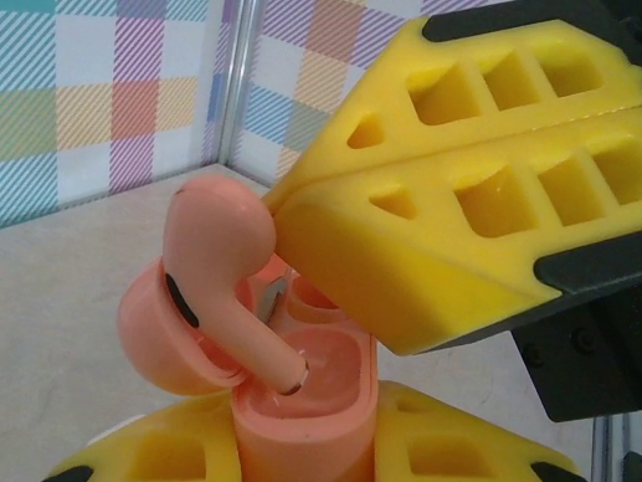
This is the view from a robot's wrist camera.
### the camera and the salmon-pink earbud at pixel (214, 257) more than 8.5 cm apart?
No

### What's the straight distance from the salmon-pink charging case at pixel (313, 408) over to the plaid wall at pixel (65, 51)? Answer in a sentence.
The straight-line distance between the salmon-pink charging case at pixel (313, 408) and the plaid wall at pixel (65, 51) is 66.3 cm.

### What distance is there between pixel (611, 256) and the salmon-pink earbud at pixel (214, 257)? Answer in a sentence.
Measured point to point, pixel (611, 256) and the salmon-pink earbud at pixel (214, 257) are 5.3 cm apart.

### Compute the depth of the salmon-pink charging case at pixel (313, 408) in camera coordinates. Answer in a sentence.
The salmon-pink charging case at pixel (313, 408) is at a depth of 6.9 cm.

